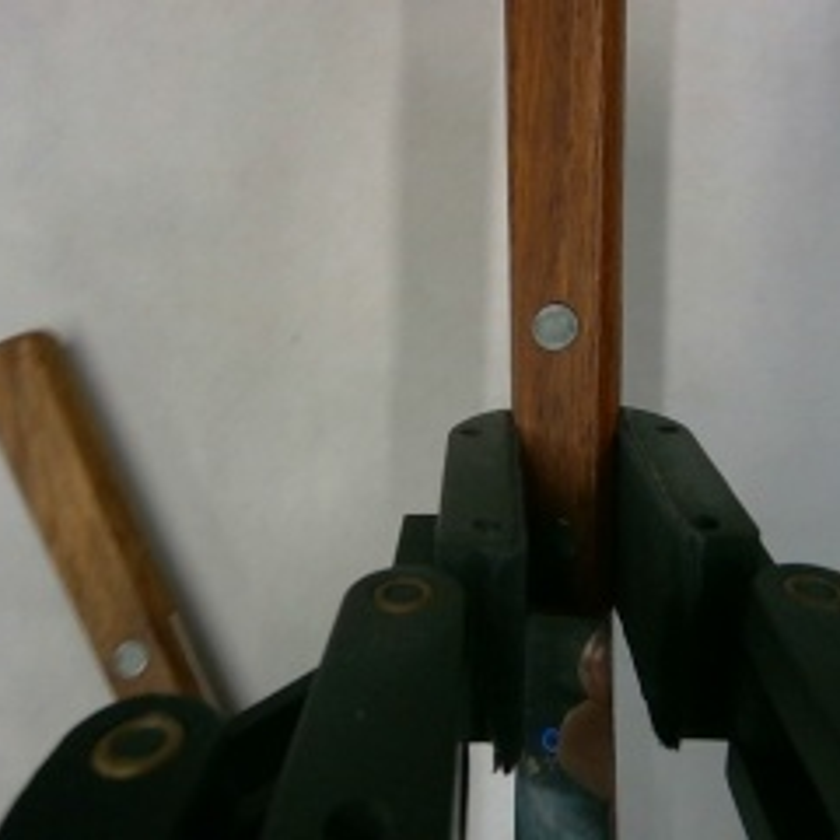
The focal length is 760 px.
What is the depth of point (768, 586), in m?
0.065
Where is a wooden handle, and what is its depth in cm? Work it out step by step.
Position in the image: (29, 393)
Edge pixels: (46, 549), (132, 510)
Size in pixels = sqrt((132 - 46)**2 + (549 - 510)**2) = 94 px
Physical size ~ 1.6 cm
Distance from the camera = focal length * physical size / size in pixels = 760 * 1.6 / 94 = 12.9 cm
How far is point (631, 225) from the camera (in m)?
0.138
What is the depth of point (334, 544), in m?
0.140
